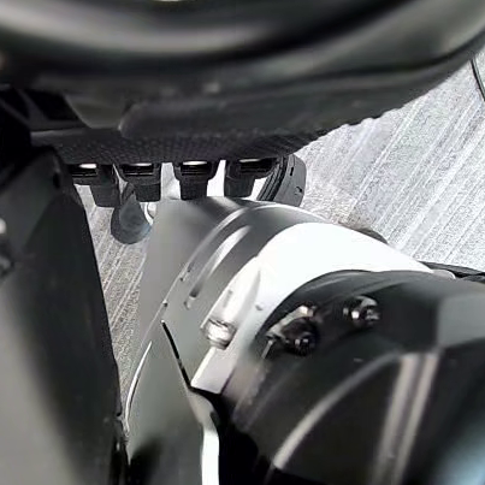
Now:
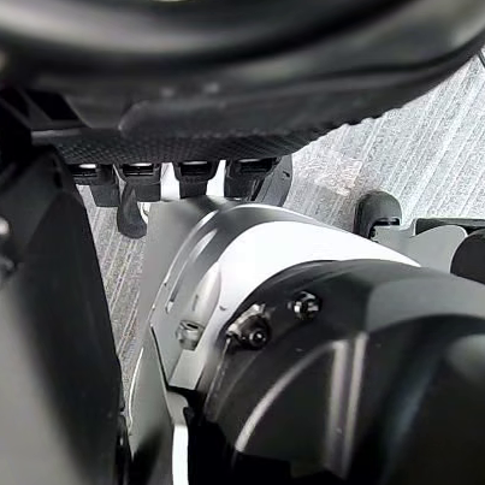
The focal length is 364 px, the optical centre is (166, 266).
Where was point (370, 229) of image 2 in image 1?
hidden
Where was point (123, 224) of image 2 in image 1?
[116, 227]
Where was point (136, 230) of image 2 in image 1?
[127, 235]
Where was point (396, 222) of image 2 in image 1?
hidden
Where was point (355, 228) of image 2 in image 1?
hidden
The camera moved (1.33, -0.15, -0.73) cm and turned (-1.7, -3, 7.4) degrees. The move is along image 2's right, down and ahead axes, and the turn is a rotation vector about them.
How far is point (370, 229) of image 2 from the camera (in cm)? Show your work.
Match in image 1: hidden, so can't triangulate
Depth by eye: about 59.2 cm
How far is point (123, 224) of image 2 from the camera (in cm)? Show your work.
Match in image 1: (116, 227)
Lens distortion: small
Corrected for the turn = (116, 227) rotated by (1.7, 3, -7.4) degrees = (130, 222)
Shift in x = 130 - 123 = 7 px, too small to triangulate
Depth by eye: about 62.3 cm
